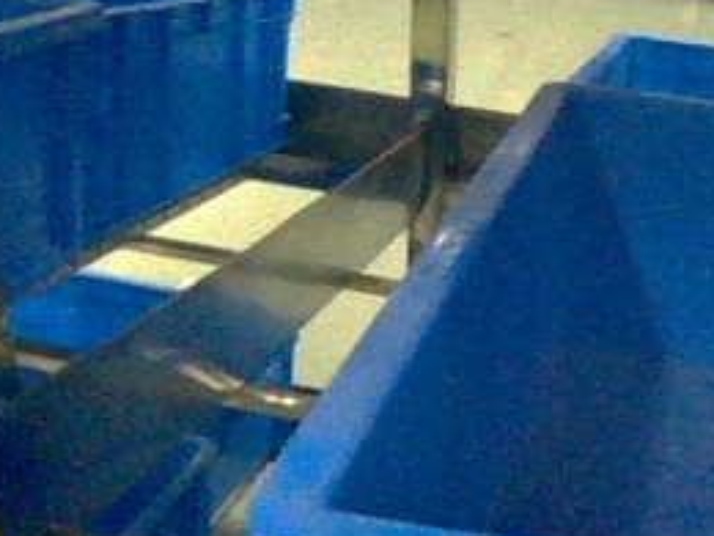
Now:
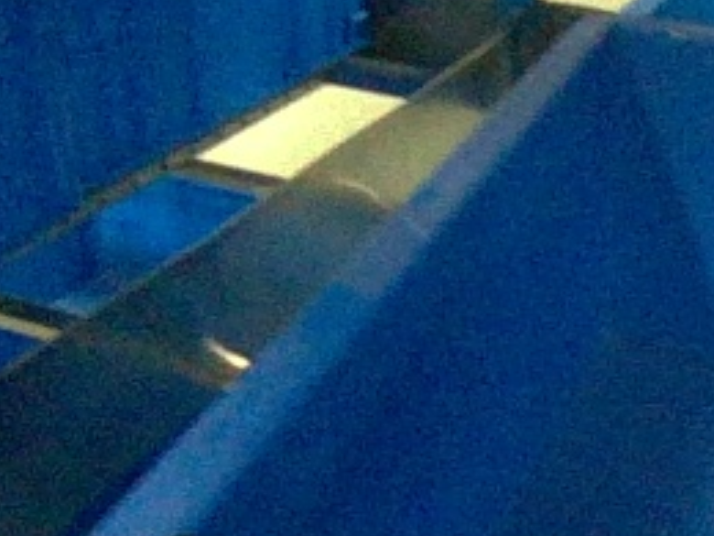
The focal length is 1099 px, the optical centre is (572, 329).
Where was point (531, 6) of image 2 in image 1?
[439, 111]
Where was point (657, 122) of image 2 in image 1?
[603, 162]
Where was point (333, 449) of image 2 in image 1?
[477, 309]
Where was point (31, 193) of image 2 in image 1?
[49, 239]
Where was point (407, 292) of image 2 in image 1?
[502, 223]
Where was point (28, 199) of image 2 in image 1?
[46, 244]
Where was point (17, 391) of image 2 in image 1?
[115, 361]
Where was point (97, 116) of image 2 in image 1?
[97, 180]
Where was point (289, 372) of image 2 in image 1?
[456, 250]
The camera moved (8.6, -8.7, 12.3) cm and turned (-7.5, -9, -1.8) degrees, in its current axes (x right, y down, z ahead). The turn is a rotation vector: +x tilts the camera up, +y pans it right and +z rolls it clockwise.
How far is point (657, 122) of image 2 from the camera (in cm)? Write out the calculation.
In image 1: (603, 162)
Lens distortion: small
Without the rotation = (603, 162) rotated by (7.5, 9, 1.8) degrees = (790, 10)
Disparity in x = 790 − 657 = 133 px
Pixels from centre = 790 − 572 = 218 px
Depth = (focal length × move right − pixels from centre × move ahead) / disparity = (1099 × 8.6 − 218 × 12.3) / 133 = (9451.4 − 2681.4) / 133 = 6770 / 133 = 50.9 cm
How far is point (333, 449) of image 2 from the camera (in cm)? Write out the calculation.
In image 1: (477, 309)
Lens distortion: small
Without the rotation = (477, 309) rotated by (7.5, 9, 1.8) degrees = (653, 163)
Disparity in x = 653 − 333 = 320 px
Pixels from centre = 653 − 572 = 81 px
Depth = (focal length × move right − pixels from centre × move ahead) / disparity = (1099 × 8.6 − 81 × 12.3) / 320 = (9451.4 − 996.3) / 320 = 8455.1 / 320 = 26.4 cm
